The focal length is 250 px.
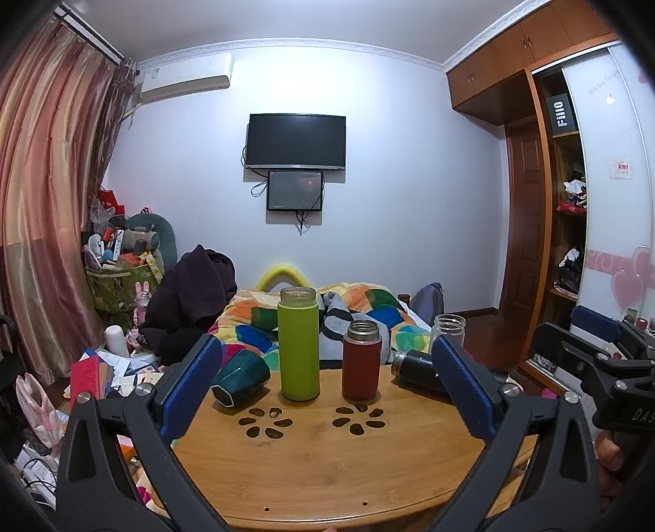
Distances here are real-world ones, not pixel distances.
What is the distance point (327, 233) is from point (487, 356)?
5.176 feet

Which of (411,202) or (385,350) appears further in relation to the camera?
(411,202)

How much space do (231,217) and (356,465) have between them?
1.841 metres

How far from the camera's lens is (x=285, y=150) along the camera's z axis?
5.573ft

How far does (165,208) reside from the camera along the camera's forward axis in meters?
1.685

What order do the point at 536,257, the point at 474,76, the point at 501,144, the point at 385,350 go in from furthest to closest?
the point at 501,144 > the point at 536,257 > the point at 474,76 > the point at 385,350

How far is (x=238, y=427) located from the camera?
285 millimetres

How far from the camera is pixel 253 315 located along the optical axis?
90.5 cm

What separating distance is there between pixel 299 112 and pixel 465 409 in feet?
6.817

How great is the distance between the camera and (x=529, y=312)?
71.03 inches

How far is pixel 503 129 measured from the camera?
191.3 cm

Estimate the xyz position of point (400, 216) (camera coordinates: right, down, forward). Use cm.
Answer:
(59.6, -39.5, 197.5)

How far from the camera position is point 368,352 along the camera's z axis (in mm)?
356

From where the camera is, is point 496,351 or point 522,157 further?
point 522,157

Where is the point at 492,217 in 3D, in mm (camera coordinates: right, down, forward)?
(1671, -482, 2130)

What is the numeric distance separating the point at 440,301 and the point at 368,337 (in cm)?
176.4

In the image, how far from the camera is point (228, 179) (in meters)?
1.733

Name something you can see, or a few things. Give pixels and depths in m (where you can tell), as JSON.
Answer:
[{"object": "basket", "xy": [119, 278], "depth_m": 1.256}, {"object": "colourful quilt", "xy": [368, 310]}, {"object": "round wooden table", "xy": [327, 462], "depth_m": 0.232}, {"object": "wardrobe", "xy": [564, 204]}, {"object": "red bottle", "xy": [362, 360], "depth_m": 0.358}, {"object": "dark green cup", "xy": [242, 378], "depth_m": 0.339}]
